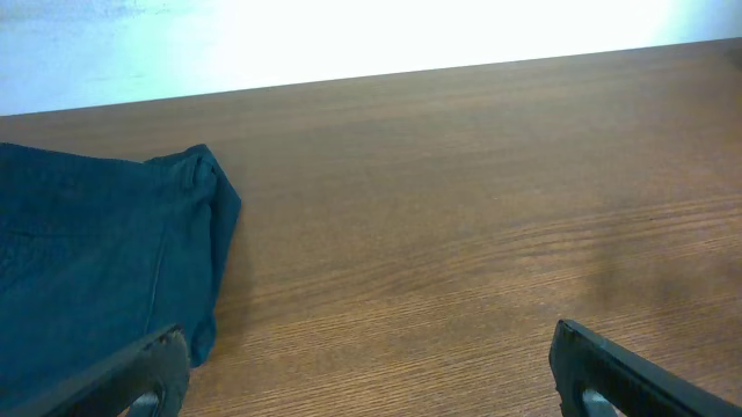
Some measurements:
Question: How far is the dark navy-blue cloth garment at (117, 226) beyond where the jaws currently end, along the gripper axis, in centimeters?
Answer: About 18.2 cm.

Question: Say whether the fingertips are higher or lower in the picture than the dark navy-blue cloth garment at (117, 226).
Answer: Lower.

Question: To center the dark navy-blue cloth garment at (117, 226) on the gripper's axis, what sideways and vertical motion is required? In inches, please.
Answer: Left by 7.7 in; down by 2.6 in.

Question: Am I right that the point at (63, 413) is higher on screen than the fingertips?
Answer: No.

